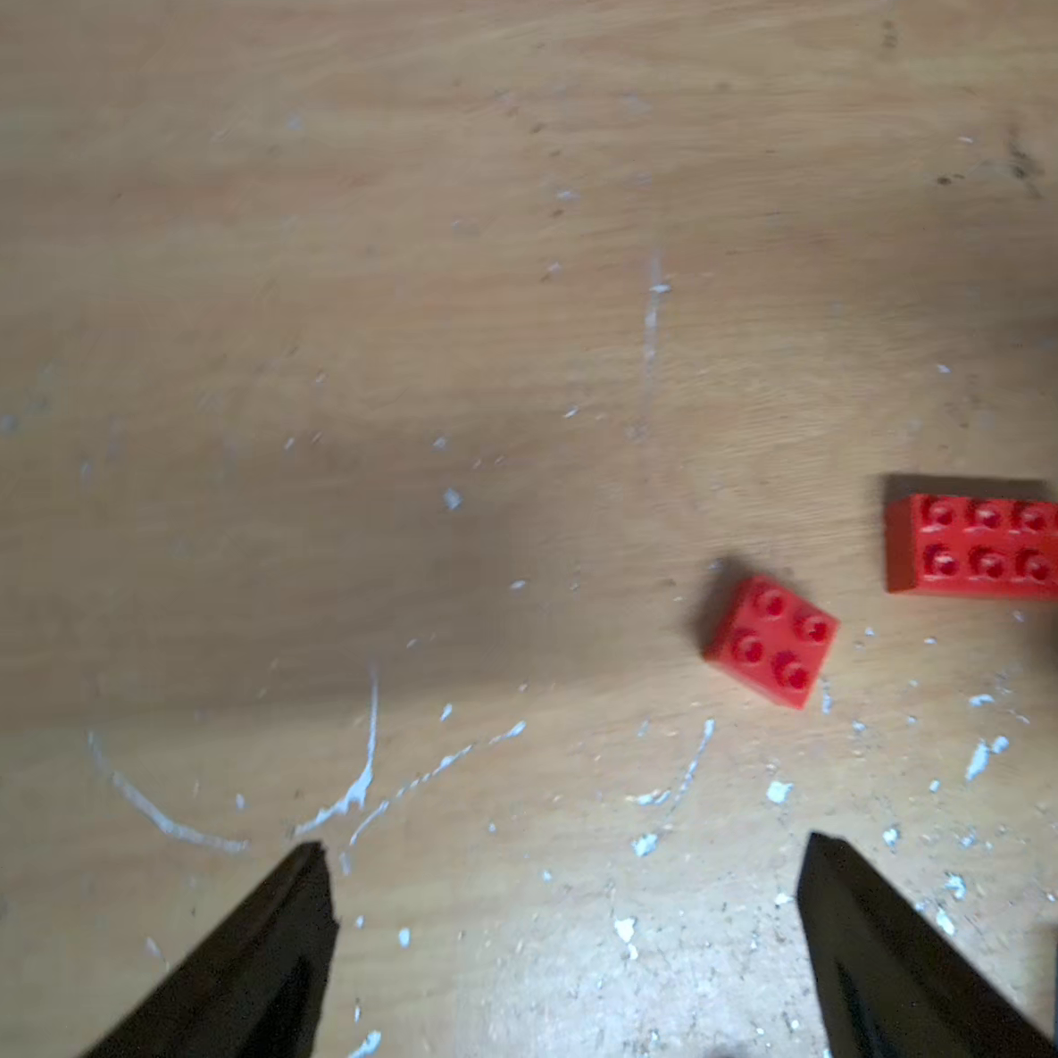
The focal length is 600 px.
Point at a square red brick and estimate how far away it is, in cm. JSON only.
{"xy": [774, 641], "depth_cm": 19.9}
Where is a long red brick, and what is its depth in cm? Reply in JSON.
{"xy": [991, 549], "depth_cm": 20.7}
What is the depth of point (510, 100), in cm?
25.0
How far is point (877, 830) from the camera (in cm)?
20.8
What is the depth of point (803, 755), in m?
0.211
